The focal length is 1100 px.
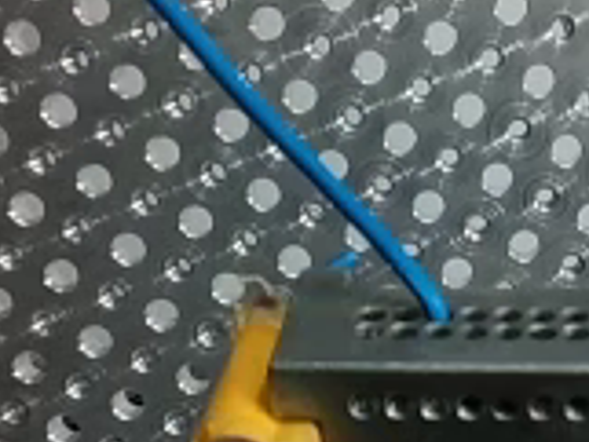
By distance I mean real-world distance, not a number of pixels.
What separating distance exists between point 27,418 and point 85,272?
0.051 metres

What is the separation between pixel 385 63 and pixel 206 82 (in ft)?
0.171

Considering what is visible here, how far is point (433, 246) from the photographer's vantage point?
329mm

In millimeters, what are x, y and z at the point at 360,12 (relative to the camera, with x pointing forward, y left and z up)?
(321, -19, 60)

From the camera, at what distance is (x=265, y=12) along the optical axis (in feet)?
1.067

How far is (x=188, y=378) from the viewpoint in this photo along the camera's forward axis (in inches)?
13.58

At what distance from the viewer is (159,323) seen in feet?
1.130

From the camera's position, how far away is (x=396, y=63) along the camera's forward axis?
0.322 m

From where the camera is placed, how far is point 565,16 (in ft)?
1.025

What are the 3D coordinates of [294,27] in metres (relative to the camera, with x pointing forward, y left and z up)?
(0.325, 0.000, 0.055)

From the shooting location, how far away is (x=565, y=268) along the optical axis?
32.4cm

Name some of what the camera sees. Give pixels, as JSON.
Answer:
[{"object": "blue cable", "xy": [228, 74]}, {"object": "connector", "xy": [466, 367]}]

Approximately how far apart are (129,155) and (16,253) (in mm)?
46

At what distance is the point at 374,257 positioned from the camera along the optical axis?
1.075 feet

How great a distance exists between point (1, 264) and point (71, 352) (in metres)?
0.033
